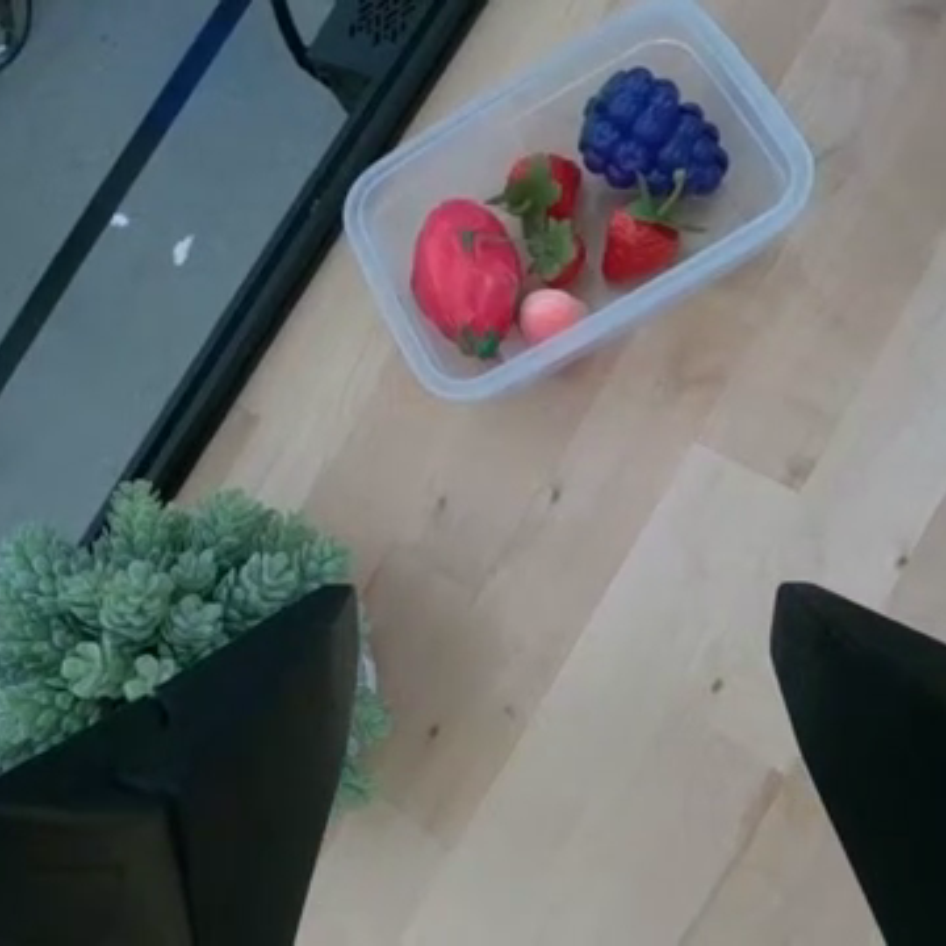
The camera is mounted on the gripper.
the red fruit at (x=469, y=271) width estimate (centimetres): 4.4
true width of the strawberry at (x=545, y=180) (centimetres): 3.2
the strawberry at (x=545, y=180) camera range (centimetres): 36.5
